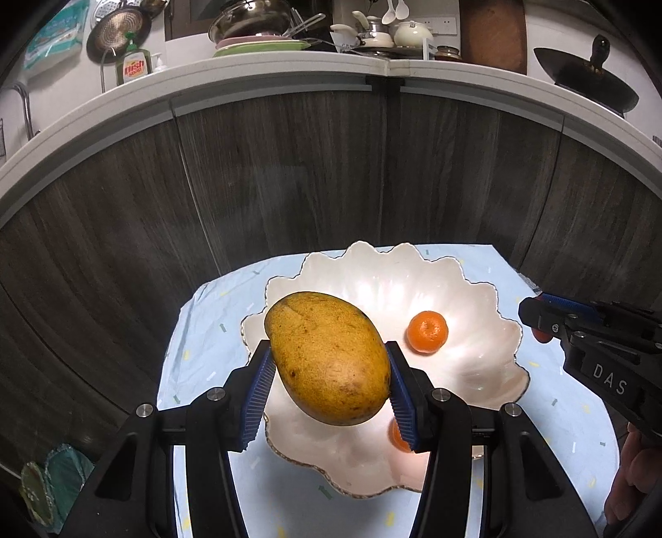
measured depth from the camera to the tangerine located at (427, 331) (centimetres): 25
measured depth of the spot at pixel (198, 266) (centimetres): 40
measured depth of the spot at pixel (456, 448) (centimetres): 5
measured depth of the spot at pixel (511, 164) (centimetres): 33
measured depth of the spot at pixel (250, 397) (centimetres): 7
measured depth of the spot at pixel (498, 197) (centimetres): 38
